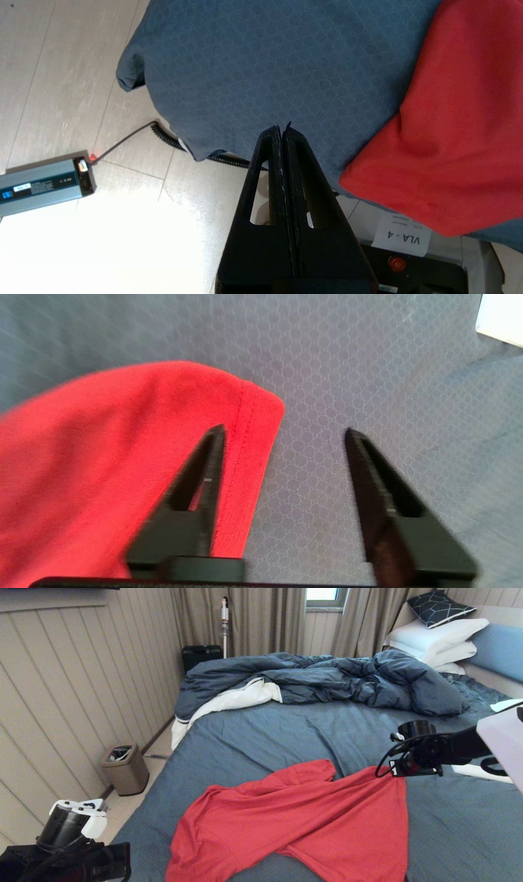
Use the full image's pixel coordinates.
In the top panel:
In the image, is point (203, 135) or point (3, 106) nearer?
point (203, 135)

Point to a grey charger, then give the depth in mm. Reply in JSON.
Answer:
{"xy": [40, 185], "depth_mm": 724}

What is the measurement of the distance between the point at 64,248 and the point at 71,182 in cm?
19.8

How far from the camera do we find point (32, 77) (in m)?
0.76

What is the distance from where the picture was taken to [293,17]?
0.616 ft

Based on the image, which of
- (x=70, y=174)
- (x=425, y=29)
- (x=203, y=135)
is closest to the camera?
(x=425, y=29)

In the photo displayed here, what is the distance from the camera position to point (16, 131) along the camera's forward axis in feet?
2.51

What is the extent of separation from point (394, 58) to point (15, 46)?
3.114ft

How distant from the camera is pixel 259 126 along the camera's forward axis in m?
0.23

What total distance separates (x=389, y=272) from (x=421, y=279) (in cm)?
6.3

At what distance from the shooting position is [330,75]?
0.20m

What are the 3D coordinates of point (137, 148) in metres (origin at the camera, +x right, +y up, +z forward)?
(-0.331, -0.004, 0.773)

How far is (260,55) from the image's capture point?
0.20 metres

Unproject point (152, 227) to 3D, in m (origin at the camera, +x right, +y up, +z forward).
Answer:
(-0.297, -0.219, 0.783)

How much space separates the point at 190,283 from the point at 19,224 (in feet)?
1.60

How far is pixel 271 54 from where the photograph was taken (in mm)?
197

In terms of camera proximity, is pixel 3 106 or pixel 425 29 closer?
pixel 425 29

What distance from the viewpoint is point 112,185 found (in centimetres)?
77.2
